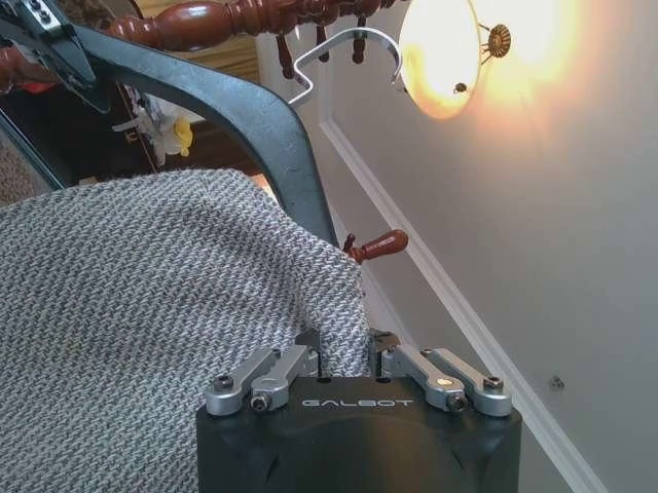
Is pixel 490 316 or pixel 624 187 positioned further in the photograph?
pixel 490 316

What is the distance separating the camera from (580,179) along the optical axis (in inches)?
68.61

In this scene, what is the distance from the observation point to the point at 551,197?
191.6cm

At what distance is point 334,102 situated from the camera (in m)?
4.052

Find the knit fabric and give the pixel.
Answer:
[155,299]

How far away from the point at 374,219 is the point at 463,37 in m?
2.276

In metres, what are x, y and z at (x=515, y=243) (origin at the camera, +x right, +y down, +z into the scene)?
(1.079, -0.031, 2.257)

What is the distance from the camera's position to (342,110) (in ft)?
12.869

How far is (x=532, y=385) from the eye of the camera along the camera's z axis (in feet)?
8.267

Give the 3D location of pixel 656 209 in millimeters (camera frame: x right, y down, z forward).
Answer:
(1240, -151, 1485)

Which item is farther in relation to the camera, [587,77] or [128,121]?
[128,121]

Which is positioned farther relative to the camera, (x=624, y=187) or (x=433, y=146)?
(x=433, y=146)

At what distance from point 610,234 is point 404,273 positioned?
1.898 m

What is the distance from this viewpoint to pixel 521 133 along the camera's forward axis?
77.03 inches

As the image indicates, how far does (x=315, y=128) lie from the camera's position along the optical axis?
4.395 metres

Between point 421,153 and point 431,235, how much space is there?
25.38 inches

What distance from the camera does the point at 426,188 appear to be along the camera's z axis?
2958 millimetres

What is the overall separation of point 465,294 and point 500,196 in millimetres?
915
